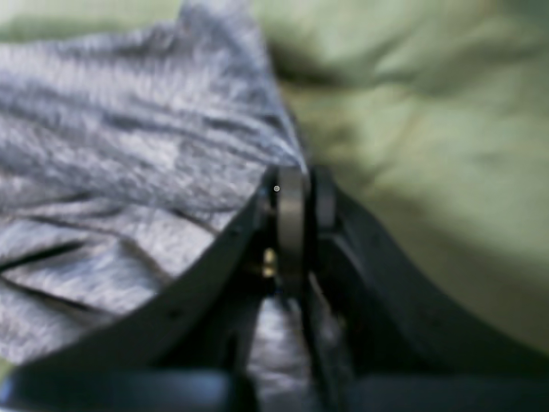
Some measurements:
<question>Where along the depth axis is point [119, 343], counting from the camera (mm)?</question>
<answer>54 millimetres</answer>
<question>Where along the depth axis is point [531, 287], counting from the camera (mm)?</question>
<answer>101 millimetres</answer>
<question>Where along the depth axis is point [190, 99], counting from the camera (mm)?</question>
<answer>131 millimetres</answer>
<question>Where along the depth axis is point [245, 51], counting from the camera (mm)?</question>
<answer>121 millimetres</answer>
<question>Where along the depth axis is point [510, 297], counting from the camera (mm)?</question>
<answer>103 millimetres</answer>
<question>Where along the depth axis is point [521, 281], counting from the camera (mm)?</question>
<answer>102 millimetres</answer>
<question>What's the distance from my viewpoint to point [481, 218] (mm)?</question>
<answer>108 millimetres</answer>
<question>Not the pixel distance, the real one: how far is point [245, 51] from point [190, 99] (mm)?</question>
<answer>29 millimetres</answer>
